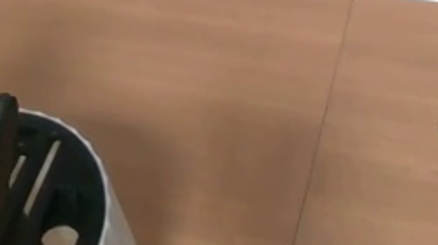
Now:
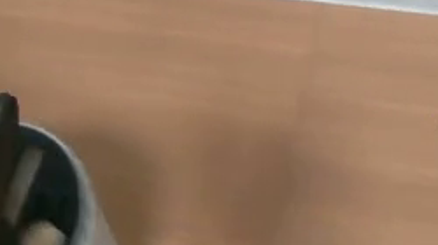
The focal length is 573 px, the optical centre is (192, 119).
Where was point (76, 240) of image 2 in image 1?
[88, 239]
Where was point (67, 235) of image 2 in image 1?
[79, 233]
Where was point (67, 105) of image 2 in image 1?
[88, 93]
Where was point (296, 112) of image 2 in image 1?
[323, 106]
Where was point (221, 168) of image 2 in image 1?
[244, 162]
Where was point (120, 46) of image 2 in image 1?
[142, 33]
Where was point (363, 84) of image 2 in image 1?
[394, 78]
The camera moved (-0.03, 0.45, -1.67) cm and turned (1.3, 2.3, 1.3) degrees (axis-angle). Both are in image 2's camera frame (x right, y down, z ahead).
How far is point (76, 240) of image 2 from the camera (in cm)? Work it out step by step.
Match in image 1: (88, 239)
Lens distortion: small
With the camera's turn undone = (88, 239) rotated by (-1.3, -2.3, -1.3) degrees = (66, 256)
Parallax in y = 256 − 240 = 16 px
Pixels from centre = 256 − 119 = 137 px
Depth = (focal length × move down − pixels from centre × move ahead) / parallax = (573 × 0.45 − 137 × (-1.67)) / 16 = (257.85 − (-228.79)) / 16 = 486.64 / 16 = 30.4 cm
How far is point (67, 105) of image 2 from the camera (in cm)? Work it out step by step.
Match in image 1: (88, 93)
Lens distortion: small
With the camera's turn undone = (88, 93) rotated by (-1.3, -2.3, -1.3) degrees = (64, 109)
Parallax in y = 109 − 105 = 4 px, too small to triangulate
Estimated depth ≈ 66.7 cm
